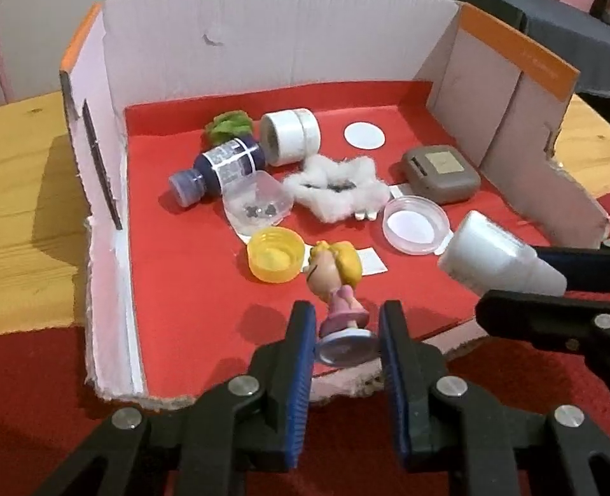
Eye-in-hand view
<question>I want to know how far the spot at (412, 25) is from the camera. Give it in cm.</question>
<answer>26 cm</answer>
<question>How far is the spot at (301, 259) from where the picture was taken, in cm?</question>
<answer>20 cm</answer>
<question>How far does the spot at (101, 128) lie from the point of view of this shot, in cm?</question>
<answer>19 cm</answer>
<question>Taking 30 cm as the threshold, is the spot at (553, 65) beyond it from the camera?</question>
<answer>No</answer>
